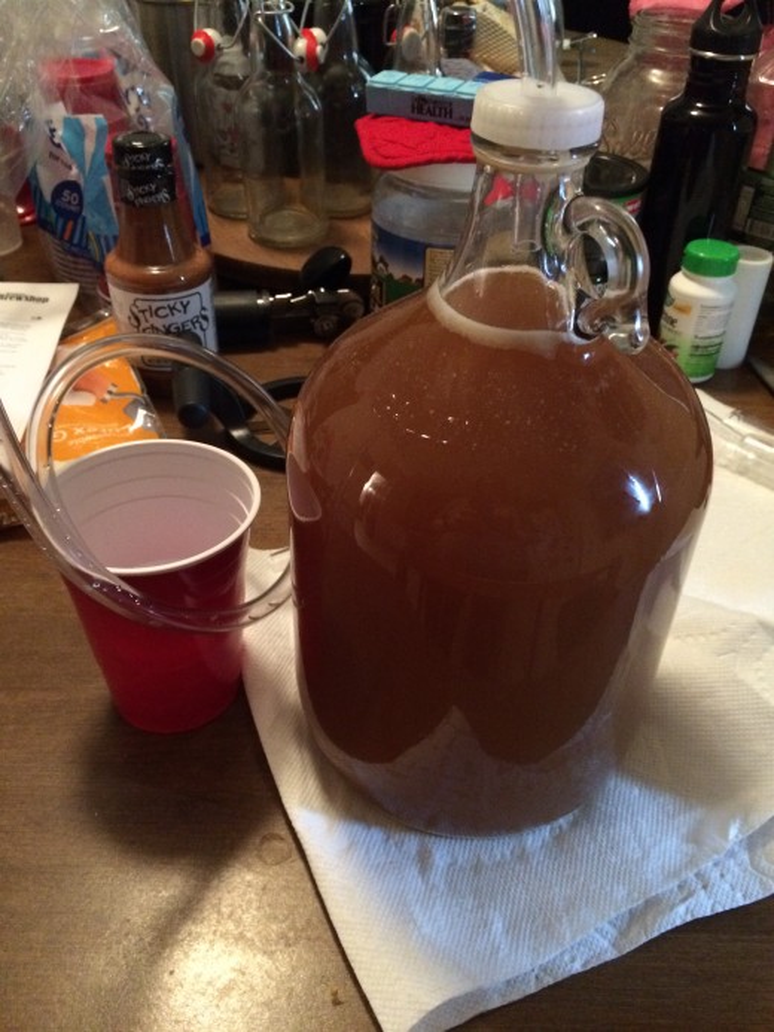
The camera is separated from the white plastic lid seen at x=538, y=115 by 50.8 centimeters.
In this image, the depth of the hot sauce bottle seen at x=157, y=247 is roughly 81.9 centimeters.
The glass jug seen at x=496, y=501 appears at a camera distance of 53.1 centimeters.
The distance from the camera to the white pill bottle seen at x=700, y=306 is 86.2 centimeters.
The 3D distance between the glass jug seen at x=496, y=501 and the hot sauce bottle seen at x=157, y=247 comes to 37.0 centimeters.
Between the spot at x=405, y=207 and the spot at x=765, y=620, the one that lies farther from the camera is the spot at x=405, y=207.
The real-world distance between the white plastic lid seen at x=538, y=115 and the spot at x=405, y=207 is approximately 33.3 centimeters.
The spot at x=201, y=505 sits 66.2 centimeters from the camera.
